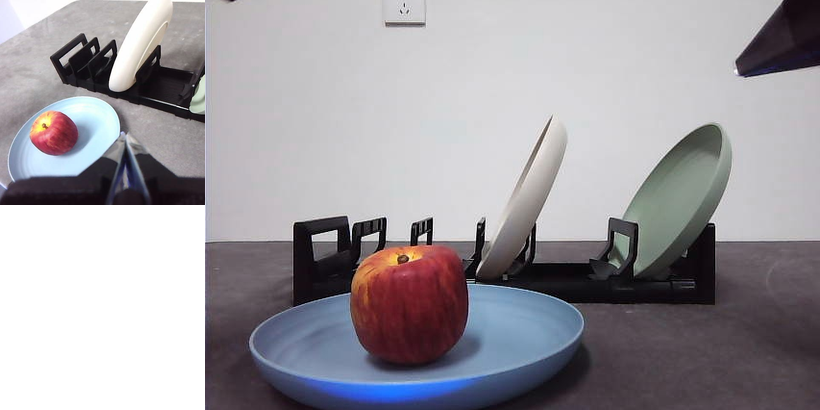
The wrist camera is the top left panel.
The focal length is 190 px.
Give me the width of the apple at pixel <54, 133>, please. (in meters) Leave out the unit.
0.076
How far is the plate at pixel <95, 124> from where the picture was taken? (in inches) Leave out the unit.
14.8
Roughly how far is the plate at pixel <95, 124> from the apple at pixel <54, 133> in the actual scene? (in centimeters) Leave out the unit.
9.1
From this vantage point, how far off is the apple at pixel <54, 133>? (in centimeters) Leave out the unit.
30.0
